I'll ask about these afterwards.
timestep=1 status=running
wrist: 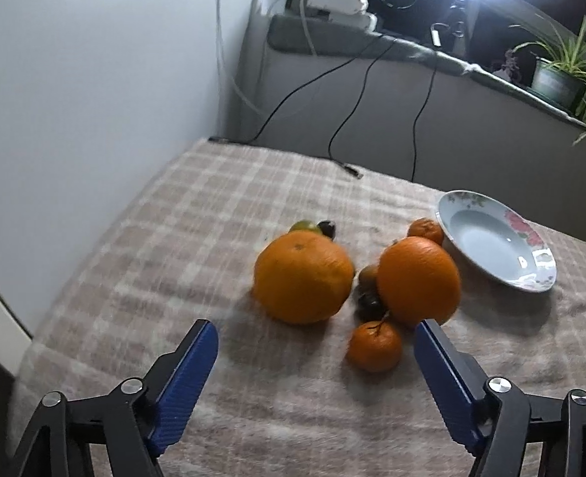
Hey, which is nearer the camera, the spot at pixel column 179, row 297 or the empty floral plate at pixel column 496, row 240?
The spot at pixel column 179, row 297.
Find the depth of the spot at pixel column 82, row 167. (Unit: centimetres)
23.1 cm.
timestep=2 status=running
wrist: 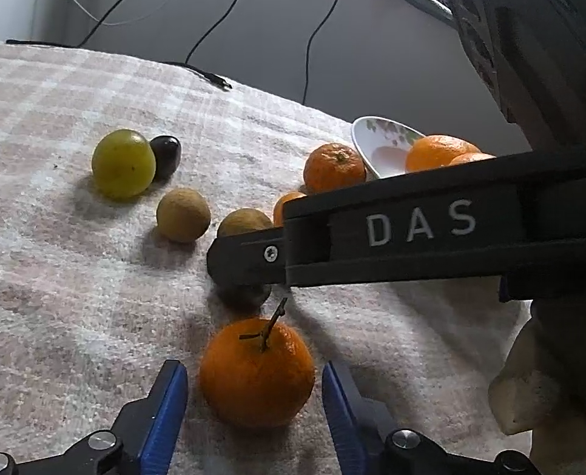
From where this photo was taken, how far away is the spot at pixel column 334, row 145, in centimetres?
23.6 cm.
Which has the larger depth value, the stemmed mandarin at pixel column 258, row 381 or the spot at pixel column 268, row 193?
The spot at pixel column 268, row 193.
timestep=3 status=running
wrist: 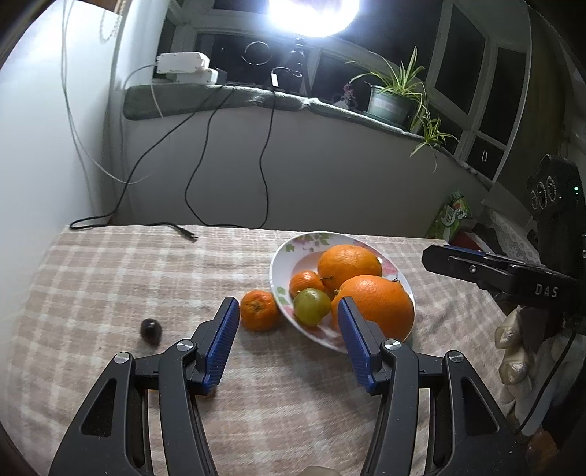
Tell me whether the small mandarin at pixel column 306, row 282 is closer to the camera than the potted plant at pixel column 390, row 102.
Yes.
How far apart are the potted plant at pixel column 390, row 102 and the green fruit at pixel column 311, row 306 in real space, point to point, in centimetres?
66.9 cm.
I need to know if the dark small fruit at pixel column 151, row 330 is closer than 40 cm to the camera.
Yes.
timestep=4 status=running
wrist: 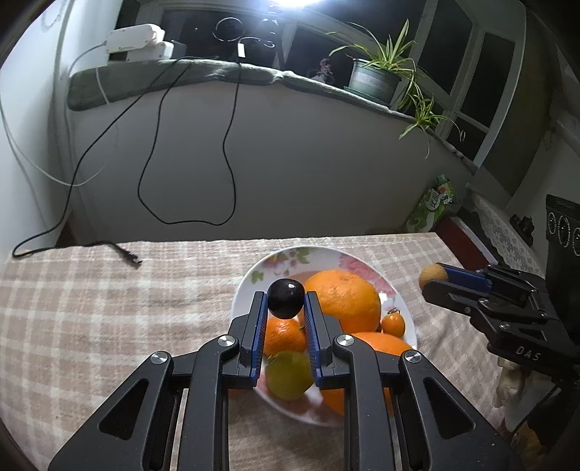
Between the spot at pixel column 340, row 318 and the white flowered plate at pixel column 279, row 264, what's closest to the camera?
The spot at pixel column 340, row 318.
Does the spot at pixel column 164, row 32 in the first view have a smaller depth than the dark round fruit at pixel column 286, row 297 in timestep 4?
No.
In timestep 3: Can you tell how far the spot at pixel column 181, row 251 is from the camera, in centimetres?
26.6 cm.
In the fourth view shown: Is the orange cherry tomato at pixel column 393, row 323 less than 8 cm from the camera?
No.
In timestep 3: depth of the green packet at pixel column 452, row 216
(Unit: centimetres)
76.6 cm.
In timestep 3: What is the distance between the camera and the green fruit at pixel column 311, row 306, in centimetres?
18.8 cm.
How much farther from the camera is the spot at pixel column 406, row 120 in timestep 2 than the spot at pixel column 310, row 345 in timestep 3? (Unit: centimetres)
47.3 cm.
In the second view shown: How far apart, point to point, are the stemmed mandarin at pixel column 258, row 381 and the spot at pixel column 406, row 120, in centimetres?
68.0 cm.
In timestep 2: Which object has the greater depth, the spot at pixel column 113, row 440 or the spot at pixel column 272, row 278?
The spot at pixel column 272, row 278.
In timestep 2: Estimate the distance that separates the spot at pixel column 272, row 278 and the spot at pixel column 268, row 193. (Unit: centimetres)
11.0 cm.
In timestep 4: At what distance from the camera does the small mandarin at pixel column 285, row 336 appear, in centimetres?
14.9 cm.
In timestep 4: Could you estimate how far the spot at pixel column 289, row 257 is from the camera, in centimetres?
22.4 cm.
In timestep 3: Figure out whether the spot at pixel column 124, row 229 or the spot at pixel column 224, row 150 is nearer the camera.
The spot at pixel column 124, row 229.
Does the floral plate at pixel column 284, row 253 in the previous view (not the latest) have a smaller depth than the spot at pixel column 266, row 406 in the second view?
No.
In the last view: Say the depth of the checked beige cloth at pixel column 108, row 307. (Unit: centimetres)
15.4 cm.
